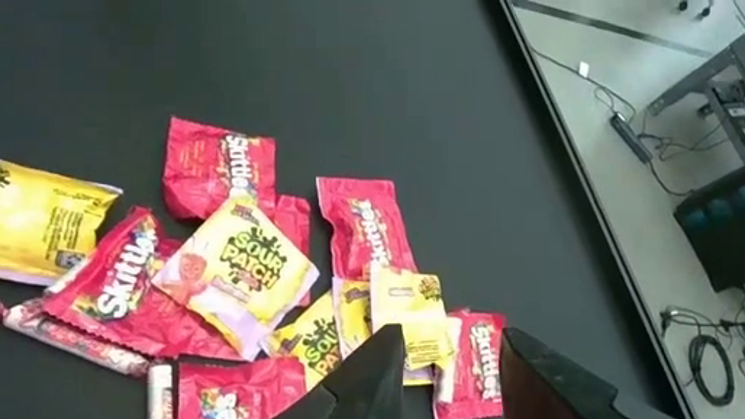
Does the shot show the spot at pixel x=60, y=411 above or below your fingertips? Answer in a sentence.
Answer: The spot at pixel x=60, y=411 appears below the fingertips in the shot.
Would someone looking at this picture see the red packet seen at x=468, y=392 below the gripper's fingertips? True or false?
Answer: True.
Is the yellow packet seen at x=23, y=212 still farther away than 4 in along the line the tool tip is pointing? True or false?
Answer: True.
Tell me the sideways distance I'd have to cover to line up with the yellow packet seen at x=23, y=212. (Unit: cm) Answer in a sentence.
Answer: Taken left-right from the claw, the yellow packet seen at x=23, y=212 is located 22 cm to the left.
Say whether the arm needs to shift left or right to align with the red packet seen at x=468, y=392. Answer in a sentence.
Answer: In this image, the red packet seen at x=468, y=392 sits on the gripper's right.
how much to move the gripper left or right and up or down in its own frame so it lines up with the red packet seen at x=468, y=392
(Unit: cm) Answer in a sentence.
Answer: To center the red packet seen at x=468, y=392 on the tool axis, the gripper moves 3 cm to the right and 16 cm down.
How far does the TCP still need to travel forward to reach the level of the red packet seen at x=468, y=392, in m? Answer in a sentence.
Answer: The remaining forward travel before the fingers are even with the red packet seen at x=468, y=392 is 0.20 m.
